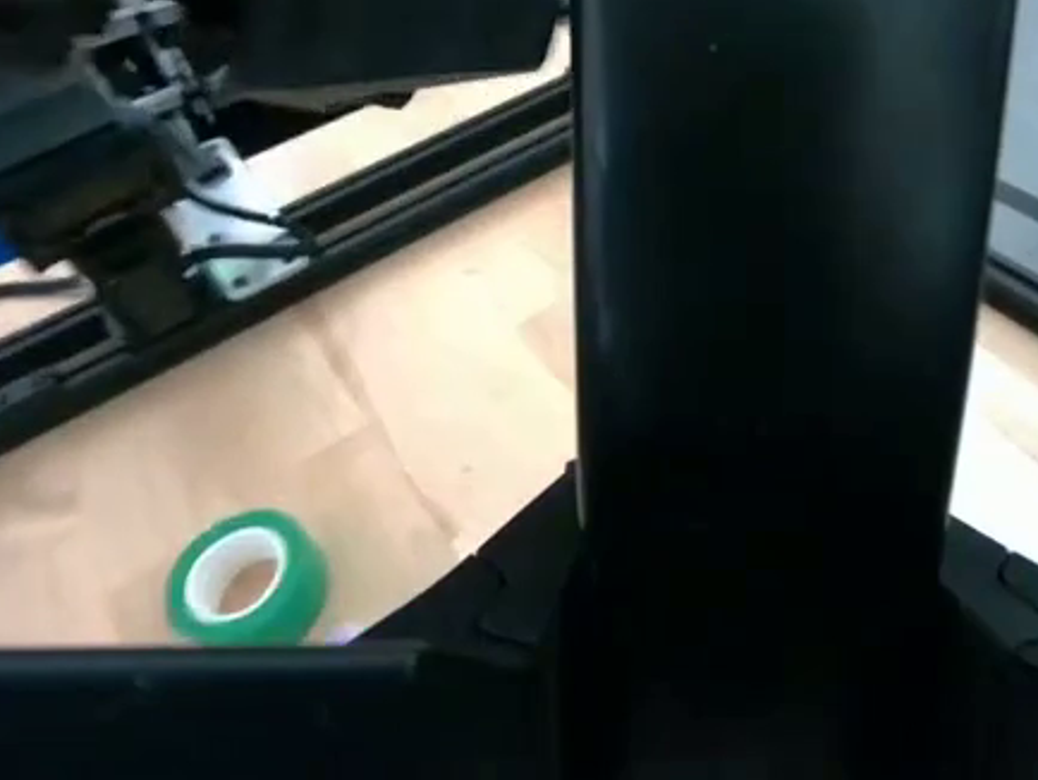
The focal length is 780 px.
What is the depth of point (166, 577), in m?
0.360
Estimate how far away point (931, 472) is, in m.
0.069
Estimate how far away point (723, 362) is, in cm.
6.7
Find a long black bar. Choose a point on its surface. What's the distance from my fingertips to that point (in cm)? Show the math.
Where the fingertips would meet: at (710, 486), depth ≈ 10.9 cm
Long black bar: at (792, 39), depth ≈ 6.0 cm
Forward = object depth - fingertip depth = 6.0 - 10.9 = -4.9 cm
Right of the fingertips ≈ 0.2 cm
Down from the fingertips ≈ -4.3 cm
Straight-line distance = √(forward² + right² + down²) = √((-4.9)² + 0.2² + (-4.3)²) = 6.5 cm
